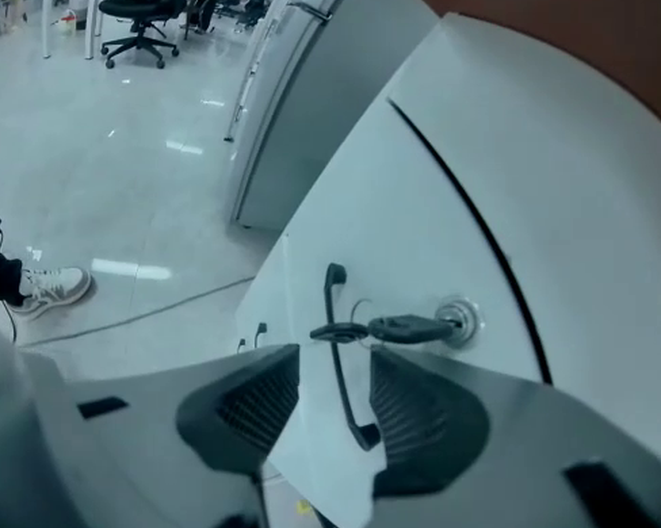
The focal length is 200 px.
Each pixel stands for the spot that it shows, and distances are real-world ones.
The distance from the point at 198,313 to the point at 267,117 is 0.56 metres.
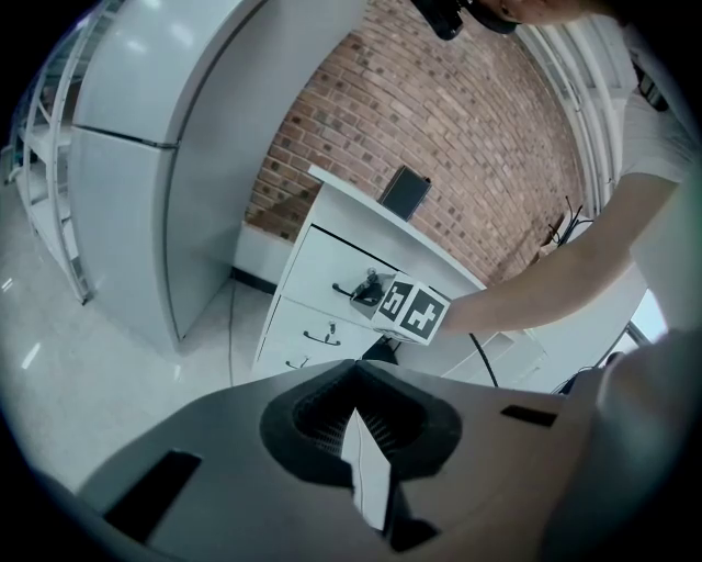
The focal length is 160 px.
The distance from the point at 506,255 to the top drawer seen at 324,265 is 1.50 metres.
